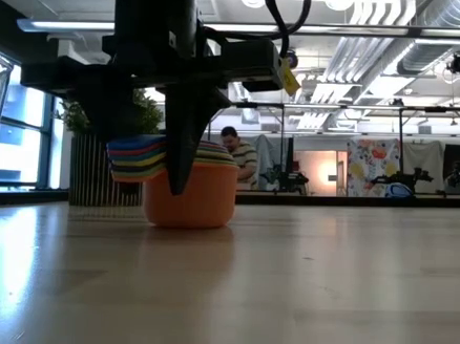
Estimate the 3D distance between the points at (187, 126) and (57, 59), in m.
0.101
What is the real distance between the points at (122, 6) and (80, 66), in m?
0.050
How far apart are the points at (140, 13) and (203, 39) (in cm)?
5.5
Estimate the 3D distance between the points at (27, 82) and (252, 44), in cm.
16.0
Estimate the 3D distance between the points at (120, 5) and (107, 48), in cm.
3.1
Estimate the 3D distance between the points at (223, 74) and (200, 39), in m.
0.055
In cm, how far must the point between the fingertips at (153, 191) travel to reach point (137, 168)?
2.3
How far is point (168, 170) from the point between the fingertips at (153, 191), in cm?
2.4
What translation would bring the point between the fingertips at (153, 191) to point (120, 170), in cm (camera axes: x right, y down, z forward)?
-2.2, -1.5, -0.5
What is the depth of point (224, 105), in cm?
25.6
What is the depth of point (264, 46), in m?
0.203
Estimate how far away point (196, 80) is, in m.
0.227
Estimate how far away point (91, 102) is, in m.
0.228
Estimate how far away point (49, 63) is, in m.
0.233
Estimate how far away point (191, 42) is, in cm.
24.6
